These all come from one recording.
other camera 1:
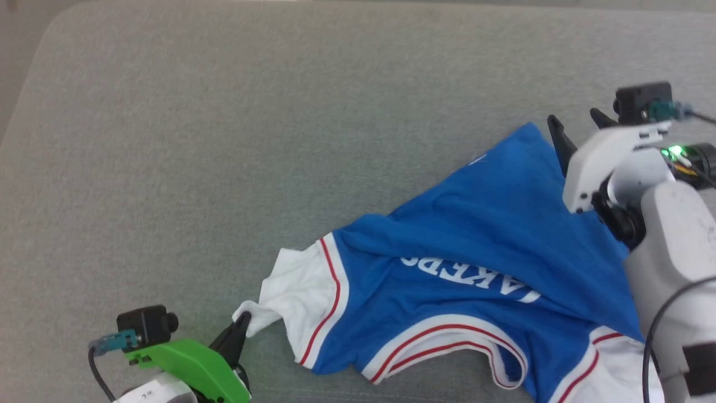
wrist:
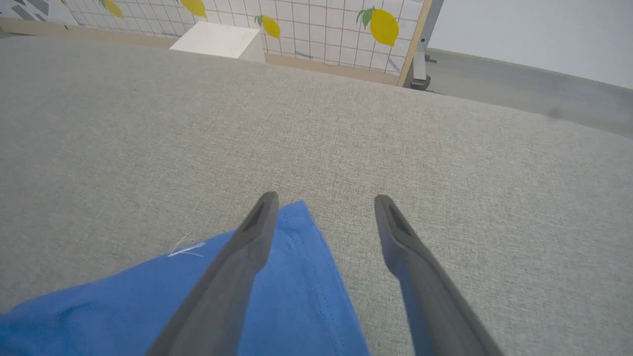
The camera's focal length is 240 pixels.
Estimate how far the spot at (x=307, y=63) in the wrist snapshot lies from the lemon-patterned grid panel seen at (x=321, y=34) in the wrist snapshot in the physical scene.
108 millimeters
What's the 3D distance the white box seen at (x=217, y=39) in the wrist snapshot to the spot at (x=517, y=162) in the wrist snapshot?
806 millimeters
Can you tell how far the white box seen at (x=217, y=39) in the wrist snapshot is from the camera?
729 millimeters
